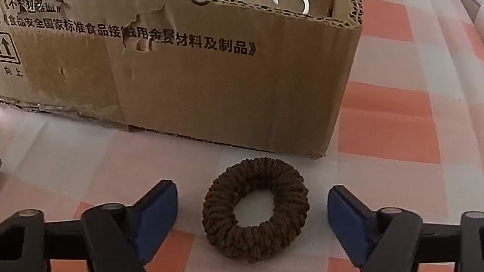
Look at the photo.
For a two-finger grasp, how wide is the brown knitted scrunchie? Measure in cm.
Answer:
That'd be about 4.4 centimetres.
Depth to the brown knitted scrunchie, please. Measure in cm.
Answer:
That's 13.9 centimetres.
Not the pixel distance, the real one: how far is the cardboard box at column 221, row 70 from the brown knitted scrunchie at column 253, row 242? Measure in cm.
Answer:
My estimate is 6.8 centimetres.
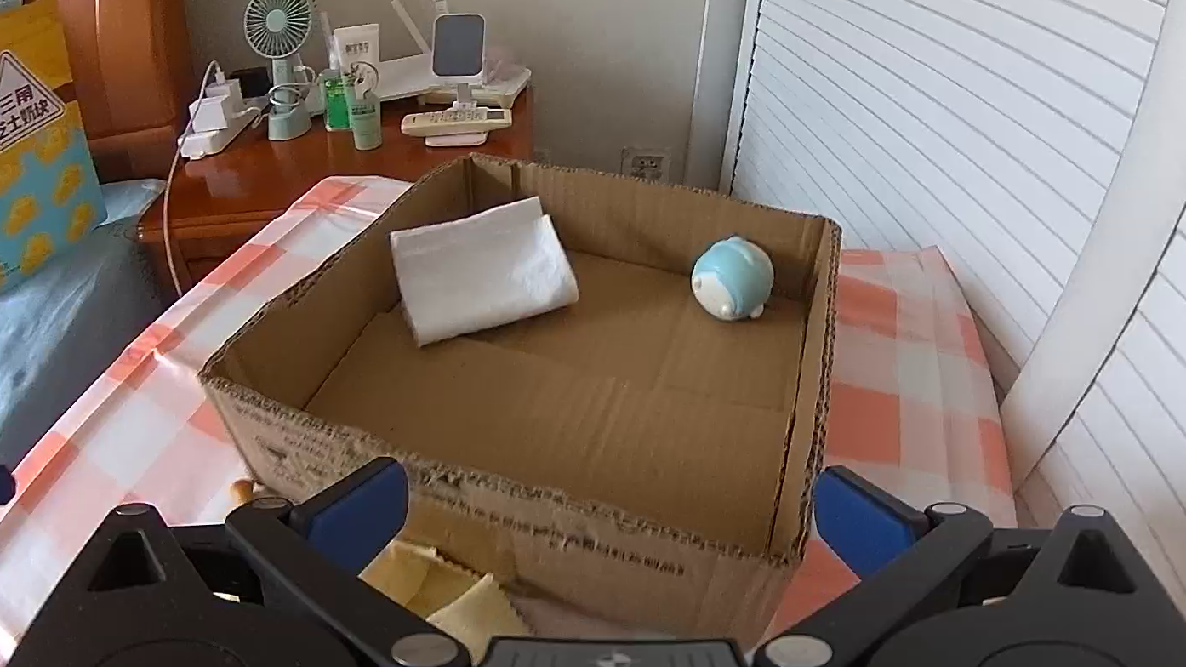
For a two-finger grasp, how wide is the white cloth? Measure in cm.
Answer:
That'd be about 6.5 centimetres.
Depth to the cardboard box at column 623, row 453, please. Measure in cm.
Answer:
That's 29.6 centimetres.
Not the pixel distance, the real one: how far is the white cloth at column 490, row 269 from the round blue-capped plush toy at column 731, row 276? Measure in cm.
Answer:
My estimate is 13.9 centimetres.
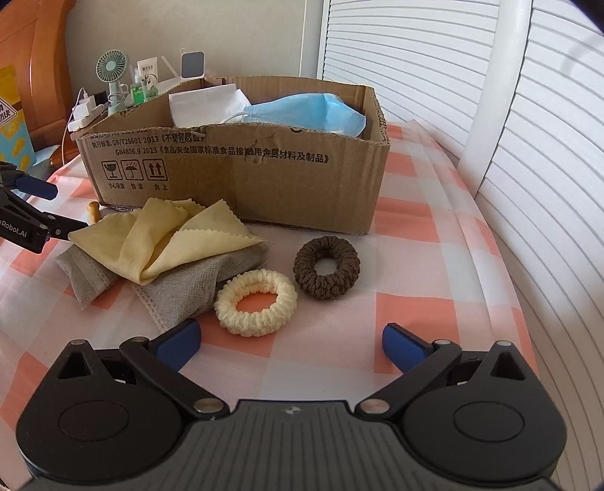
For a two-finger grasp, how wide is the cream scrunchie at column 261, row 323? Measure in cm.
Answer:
That'd be about 4.7 centimetres.
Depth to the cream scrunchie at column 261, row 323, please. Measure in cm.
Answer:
That's 14.6 centimetres.
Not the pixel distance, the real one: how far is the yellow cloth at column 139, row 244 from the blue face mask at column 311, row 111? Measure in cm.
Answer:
My estimate is 22.7 centimetres.
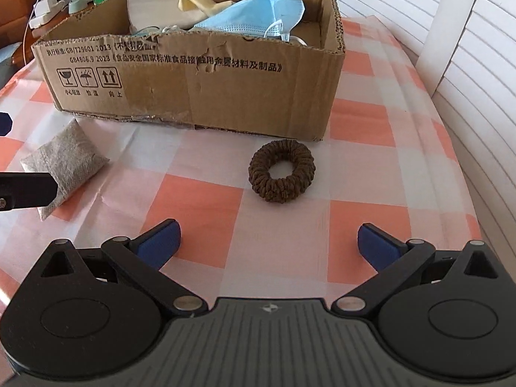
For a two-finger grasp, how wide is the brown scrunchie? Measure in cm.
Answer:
That'd be about 4.4 centimetres.
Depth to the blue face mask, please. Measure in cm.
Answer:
That's 27.2 centimetres.
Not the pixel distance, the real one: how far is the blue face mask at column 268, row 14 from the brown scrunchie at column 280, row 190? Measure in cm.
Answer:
My estimate is 20.6 centimetres.
